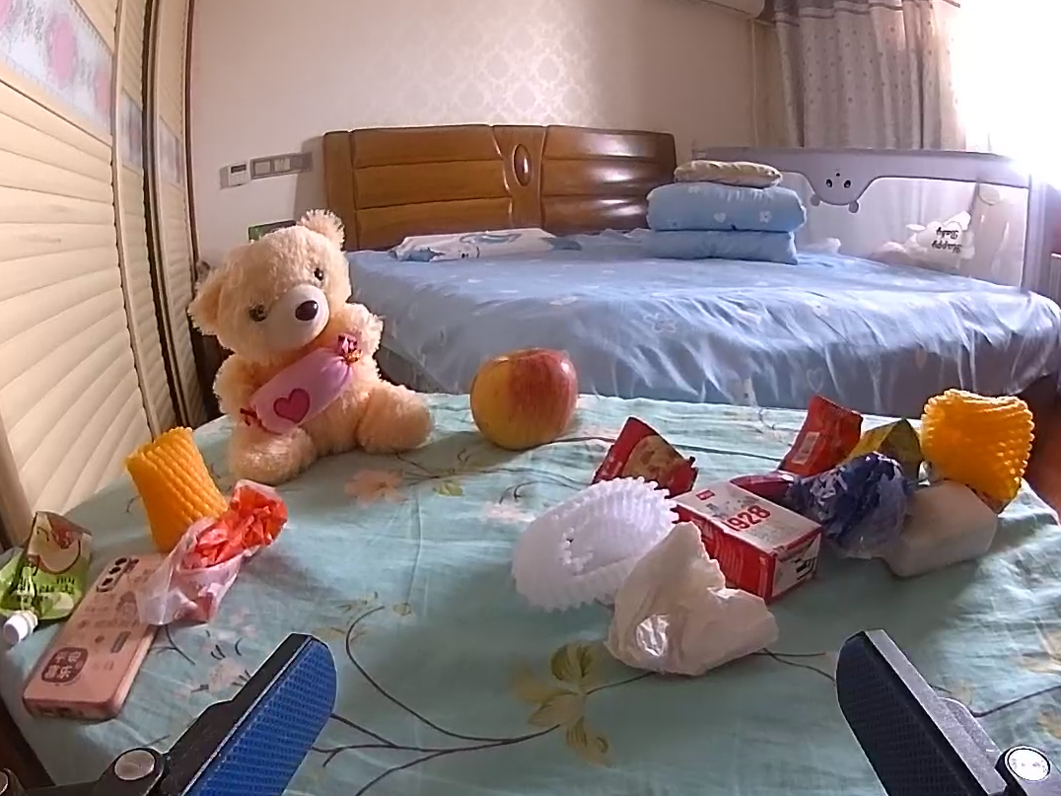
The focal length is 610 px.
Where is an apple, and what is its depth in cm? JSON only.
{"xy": [524, 397], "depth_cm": 48.4}
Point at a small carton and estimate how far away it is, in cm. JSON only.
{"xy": [750, 544], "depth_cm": 30.8}
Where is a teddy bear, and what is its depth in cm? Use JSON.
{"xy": [297, 342], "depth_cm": 43.1}
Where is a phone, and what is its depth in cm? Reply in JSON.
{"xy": [95, 638], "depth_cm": 25.6}
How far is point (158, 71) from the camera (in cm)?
112.0
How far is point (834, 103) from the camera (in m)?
2.669
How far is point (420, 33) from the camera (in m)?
2.142
